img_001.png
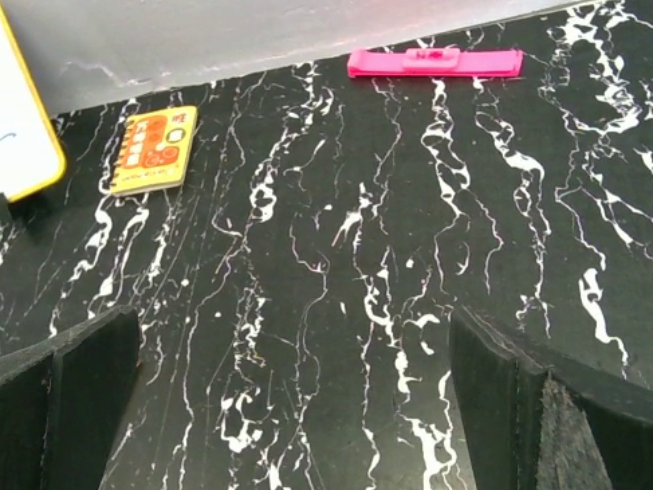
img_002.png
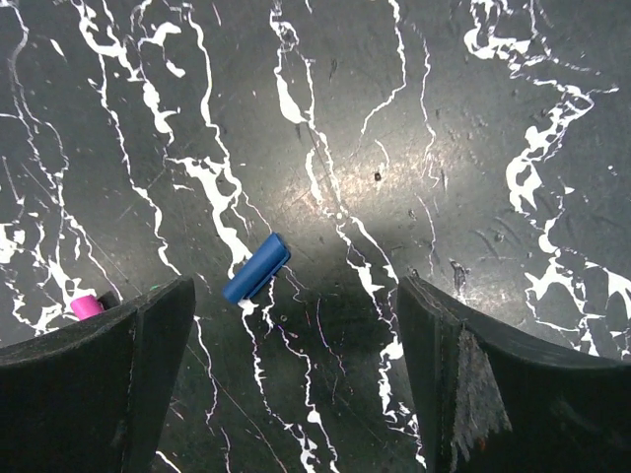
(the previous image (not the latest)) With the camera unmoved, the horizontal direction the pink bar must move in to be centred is left.
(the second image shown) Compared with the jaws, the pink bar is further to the left in the image.
